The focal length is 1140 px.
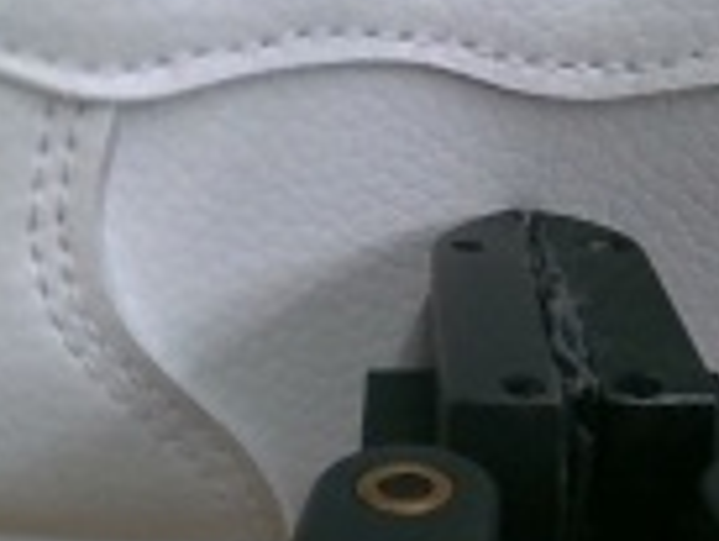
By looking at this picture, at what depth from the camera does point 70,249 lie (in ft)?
0.35

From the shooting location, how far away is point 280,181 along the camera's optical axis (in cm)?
11.1

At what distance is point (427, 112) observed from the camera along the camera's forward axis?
0.360ft

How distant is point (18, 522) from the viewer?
0.369 ft

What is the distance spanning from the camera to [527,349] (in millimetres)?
81

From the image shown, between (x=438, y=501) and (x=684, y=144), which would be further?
(x=684, y=144)

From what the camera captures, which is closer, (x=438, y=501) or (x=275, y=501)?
(x=438, y=501)

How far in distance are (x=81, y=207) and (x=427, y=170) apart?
0.03 m

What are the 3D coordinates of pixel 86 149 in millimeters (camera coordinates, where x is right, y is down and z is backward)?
(-25, -11, -106)

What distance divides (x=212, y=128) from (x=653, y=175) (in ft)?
0.13

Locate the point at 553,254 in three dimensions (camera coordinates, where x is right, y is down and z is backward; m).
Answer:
(0.016, -0.001, -0.092)

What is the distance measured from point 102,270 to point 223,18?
0.03m

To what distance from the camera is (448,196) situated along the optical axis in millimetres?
103

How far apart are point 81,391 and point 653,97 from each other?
0.06 metres

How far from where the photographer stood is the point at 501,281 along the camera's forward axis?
0.293 feet

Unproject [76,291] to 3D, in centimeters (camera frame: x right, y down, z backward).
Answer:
(-2.7, 0.2, -11.0)

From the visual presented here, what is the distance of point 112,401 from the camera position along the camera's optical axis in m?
0.11

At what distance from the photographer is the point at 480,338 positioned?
0.08m

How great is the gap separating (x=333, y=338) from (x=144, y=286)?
2.1cm
